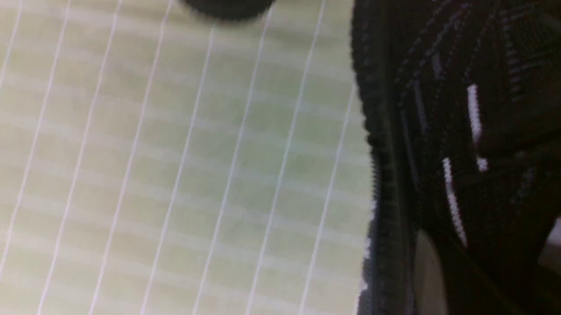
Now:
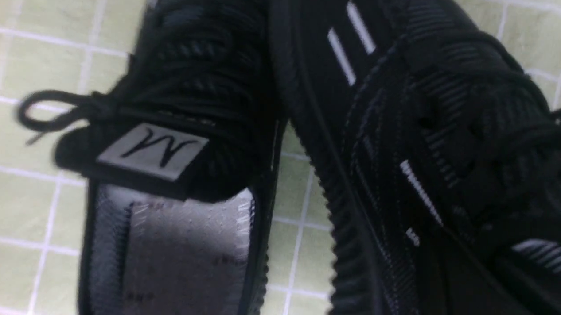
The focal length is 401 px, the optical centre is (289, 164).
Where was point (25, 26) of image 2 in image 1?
out of view
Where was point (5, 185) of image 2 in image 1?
out of view
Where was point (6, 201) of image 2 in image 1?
out of view
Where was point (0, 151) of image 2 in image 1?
out of view
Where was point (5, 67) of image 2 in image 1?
out of view
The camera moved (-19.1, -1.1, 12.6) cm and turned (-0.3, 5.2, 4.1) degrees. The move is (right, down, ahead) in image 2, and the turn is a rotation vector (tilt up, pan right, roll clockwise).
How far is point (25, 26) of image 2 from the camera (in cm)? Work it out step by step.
Match in image 1: out of view, so can't triangulate
Depth by eye ~ 25.9 cm
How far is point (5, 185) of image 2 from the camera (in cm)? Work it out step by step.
Match in image 1: out of view, so can't triangulate
Depth by eye ~ 25.4 cm
